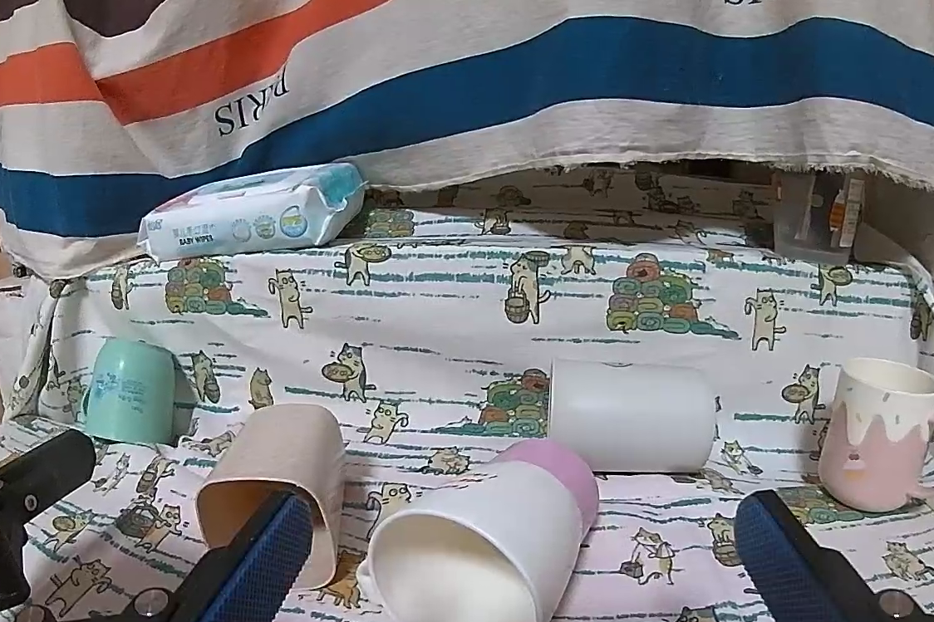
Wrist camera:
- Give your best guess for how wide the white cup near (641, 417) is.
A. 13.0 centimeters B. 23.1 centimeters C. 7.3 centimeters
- C. 7.3 centimeters
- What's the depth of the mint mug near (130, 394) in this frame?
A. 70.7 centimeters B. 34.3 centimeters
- B. 34.3 centimeters
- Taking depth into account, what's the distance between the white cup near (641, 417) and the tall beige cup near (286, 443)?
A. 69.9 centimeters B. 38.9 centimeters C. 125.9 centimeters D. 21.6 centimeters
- D. 21.6 centimeters
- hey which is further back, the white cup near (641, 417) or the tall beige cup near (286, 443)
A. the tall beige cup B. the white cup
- B. the white cup
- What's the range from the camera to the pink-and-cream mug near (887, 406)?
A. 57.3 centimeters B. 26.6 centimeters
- B. 26.6 centimeters
